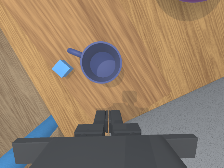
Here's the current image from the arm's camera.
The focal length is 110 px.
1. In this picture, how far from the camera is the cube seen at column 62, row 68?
25.0 cm
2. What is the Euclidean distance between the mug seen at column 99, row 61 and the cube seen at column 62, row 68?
8.7 cm
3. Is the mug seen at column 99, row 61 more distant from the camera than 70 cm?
No
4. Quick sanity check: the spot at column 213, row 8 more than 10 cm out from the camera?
Yes
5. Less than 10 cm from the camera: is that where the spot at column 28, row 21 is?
No
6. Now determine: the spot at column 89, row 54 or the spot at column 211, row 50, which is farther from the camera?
The spot at column 211, row 50
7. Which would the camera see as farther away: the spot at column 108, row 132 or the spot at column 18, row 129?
The spot at column 18, row 129
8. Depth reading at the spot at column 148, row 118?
86.3 cm
